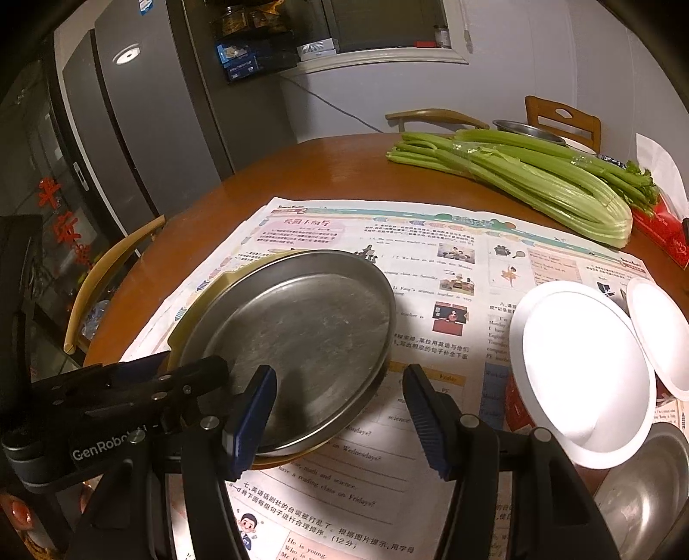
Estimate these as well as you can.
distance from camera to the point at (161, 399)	0.078 meters
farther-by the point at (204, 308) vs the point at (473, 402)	0.042 meters
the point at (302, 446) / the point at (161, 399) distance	0.061 meters
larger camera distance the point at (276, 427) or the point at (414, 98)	The point at (414, 98)
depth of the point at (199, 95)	0.558 meters
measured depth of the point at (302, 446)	0.099 meters
